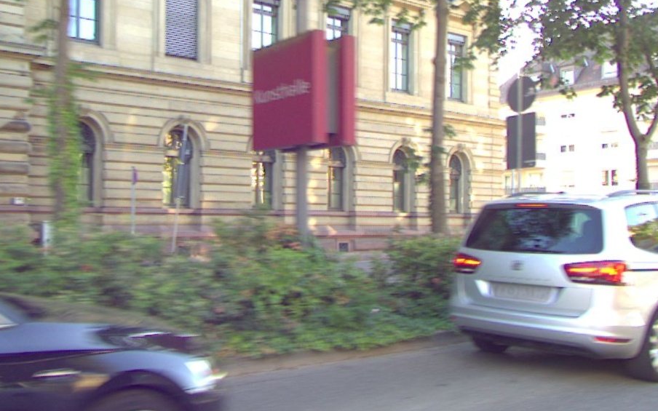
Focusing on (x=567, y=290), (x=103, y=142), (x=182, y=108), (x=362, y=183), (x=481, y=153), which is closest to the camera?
(x=567, y=290)

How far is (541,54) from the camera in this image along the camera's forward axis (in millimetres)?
17334

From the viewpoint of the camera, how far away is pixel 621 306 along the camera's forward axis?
685 cm

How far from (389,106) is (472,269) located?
2159 centimetres

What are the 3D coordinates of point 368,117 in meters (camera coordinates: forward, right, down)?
(28.02, 1.41, -3.23)

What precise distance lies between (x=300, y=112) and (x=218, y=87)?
1512cm

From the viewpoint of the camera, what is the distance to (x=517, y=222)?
731 centimetres

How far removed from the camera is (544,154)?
202ft

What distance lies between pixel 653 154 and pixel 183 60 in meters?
42.3

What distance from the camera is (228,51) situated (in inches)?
927

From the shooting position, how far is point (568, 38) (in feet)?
51.0

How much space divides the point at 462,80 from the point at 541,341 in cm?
2644

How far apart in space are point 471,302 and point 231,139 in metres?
16.8

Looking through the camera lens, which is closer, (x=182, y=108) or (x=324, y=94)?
(x=324, y=94)

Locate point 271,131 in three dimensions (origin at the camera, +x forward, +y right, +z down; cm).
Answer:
(883, -72, -88)

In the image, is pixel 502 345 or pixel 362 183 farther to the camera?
pixel 362 183

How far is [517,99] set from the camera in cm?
1296

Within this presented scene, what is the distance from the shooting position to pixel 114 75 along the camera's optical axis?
20.4 metres

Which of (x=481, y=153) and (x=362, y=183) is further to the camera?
(x=481, y=153)

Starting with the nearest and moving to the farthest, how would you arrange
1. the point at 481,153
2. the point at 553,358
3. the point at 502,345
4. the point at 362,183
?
1. the point at 553,358
2. the point at 502,345
3. the point at 362,183
4. the point at 481,153

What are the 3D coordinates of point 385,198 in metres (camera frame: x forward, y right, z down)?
(28.54, 2.08, -0.26)

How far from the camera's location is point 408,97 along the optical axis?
2957 cm

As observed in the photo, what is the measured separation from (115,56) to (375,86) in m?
11.3
